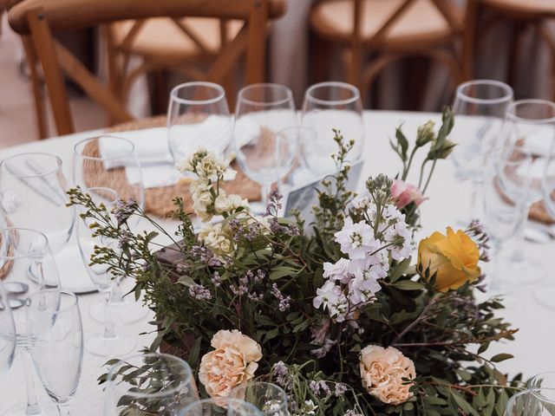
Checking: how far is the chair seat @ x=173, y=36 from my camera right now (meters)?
~3.308 meters

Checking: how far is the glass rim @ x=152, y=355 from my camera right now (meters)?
~1.178 meters

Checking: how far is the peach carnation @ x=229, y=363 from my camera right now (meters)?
~1.282 meters

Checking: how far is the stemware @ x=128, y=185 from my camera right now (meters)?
~1.564 meters

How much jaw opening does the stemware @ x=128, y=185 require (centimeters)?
~8.8 centimeters

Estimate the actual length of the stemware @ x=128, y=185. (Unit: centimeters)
~23.4 centimeters

